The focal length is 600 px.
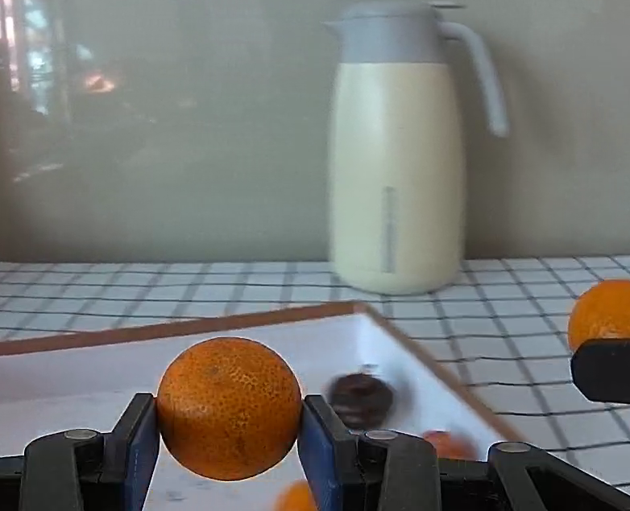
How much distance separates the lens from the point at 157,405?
0.455ft

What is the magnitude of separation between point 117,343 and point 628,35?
25.87 inches

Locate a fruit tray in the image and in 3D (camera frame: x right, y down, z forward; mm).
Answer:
(86, 344), at (-152, 60, 381)

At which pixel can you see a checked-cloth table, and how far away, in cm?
[534,379], 41.3 cm

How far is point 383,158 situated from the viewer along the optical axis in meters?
0.538

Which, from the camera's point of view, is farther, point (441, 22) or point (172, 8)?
point (172, 8)

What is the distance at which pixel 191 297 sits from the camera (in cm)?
58.0

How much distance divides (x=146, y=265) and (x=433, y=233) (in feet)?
1.070

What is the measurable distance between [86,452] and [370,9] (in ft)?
1.647

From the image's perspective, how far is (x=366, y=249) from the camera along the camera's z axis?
56.4 centimetres

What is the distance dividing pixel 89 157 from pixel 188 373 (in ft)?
2.041

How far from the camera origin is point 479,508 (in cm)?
9.3

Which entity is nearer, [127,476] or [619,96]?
[127,476]

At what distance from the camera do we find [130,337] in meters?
0.390

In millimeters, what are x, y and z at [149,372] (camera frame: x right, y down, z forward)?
(-112, 80, 397)

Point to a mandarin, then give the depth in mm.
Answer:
(229,406), 134 mm

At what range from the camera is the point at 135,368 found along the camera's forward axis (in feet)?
1.292

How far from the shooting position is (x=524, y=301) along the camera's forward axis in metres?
0.552

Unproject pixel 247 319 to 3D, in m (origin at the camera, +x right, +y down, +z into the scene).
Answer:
(-0.047, 0.045, 0.417)

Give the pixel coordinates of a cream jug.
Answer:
[396,159]
